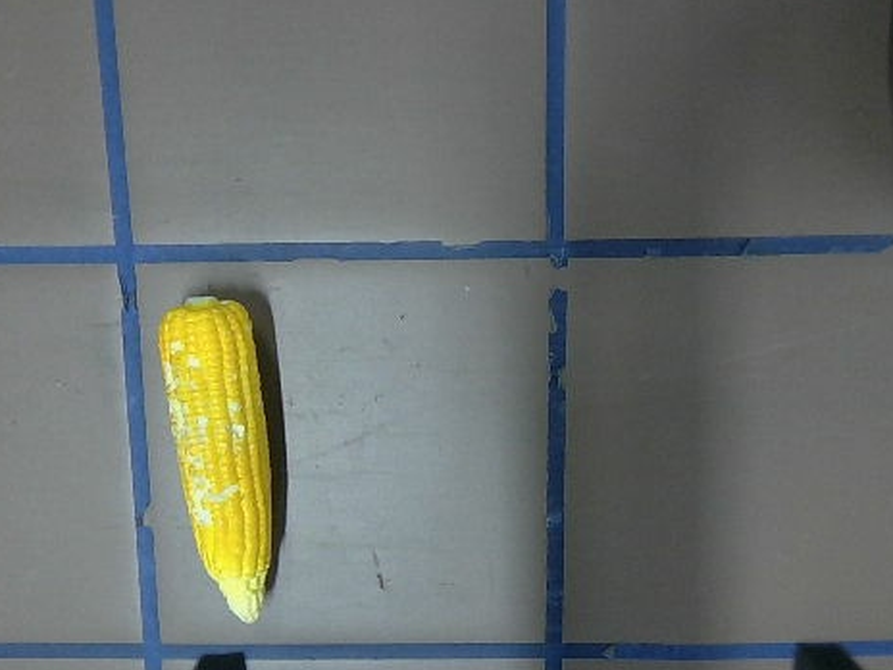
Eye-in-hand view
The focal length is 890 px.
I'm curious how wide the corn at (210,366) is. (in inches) I'd put it at 2 inches.
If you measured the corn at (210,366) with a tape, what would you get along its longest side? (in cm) 18 centimetres.
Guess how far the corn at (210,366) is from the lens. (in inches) Approximately 18 inches.
